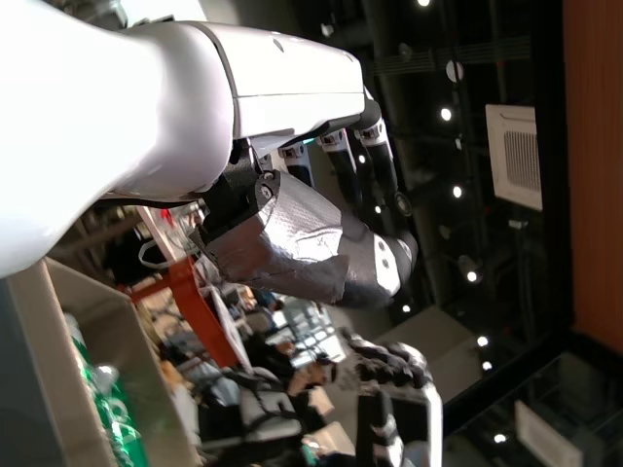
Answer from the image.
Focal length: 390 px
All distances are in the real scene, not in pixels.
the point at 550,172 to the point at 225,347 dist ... 122 centimetres
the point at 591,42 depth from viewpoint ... 50 centimetres
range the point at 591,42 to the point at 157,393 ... 73 centimetres
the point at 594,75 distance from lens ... 51 centimetres
